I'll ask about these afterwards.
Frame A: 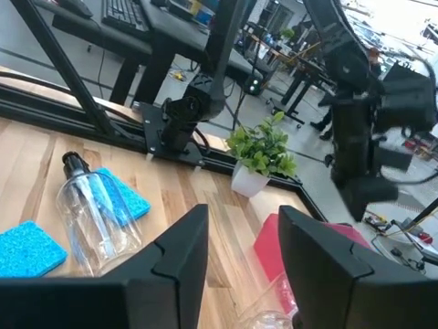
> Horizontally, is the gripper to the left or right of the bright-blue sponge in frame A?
Right.
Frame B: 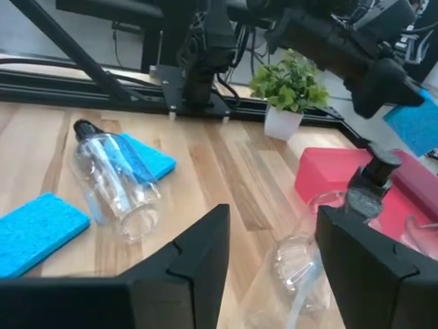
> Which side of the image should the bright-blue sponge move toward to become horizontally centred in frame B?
Right.
